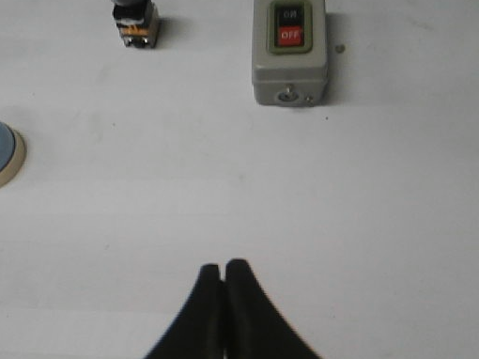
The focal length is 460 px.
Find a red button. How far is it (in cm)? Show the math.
Pixel: (289, 34)
Edges: (278, 36), (301, 36)
Apparent size = 301 - 278 = 23 px
True size ~ 1.8 cm
Distance = focal length * true size / apparent size = 460 * 1.8 / 23 = 36.0 cm
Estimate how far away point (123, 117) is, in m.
0.406
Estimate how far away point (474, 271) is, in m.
0.320
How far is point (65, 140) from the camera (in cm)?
40.0
